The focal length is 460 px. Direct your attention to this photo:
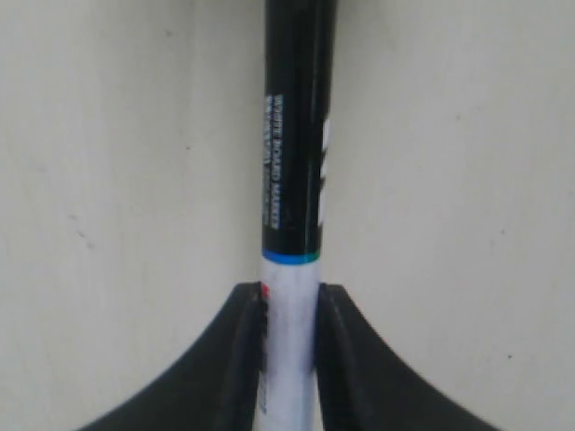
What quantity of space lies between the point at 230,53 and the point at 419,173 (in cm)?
6.8

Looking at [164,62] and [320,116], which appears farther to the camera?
[164,62]

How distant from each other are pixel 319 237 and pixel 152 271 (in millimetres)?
77

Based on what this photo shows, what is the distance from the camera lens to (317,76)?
8.8 cm

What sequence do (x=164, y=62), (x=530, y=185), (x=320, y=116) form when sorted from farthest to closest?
1. (x=530, y=185)
2. (x=164, y=62)
3. (x=320, y=116)

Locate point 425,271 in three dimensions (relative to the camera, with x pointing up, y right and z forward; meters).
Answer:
(-0.019, 0.047, 0.159)

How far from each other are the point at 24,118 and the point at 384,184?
10.8 cm

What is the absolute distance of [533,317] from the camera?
169mm

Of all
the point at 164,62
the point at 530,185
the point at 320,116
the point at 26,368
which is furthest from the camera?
the point at 26,368

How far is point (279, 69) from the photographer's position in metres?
0.088

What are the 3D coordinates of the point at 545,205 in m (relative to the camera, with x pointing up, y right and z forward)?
(0.003, 0.084, 0.151)

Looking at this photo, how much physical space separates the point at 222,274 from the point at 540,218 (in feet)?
0.352

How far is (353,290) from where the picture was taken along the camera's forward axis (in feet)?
0.528

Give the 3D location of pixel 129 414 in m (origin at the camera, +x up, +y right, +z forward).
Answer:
(-0.027, -0.022, 0.065)

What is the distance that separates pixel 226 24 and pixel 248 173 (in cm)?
4.3

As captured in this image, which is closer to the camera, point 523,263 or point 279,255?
point 279,255

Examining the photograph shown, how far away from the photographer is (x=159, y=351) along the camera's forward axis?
6.64 inches

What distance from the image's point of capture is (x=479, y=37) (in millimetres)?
127

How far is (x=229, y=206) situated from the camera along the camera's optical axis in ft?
0.480

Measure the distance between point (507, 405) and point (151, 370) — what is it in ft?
0.453

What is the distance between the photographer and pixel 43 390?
174 mm

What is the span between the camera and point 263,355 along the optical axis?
0.109 meters
